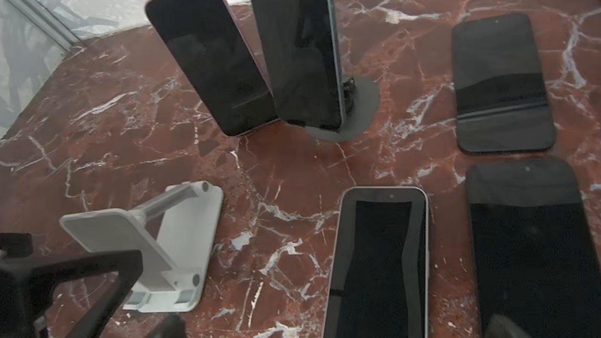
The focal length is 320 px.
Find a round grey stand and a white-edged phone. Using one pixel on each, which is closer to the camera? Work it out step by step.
Round grey stand: at (361, 107), depth ~ 33.3 cm
White-edged phone: at (376, 300), depth ~ 22.8 cm
Depths: 22.8 < 33.3
Closer to the camera: white-edged phone
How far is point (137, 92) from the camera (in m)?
0.49
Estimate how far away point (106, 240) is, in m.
0.23
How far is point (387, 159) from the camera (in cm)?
29.3
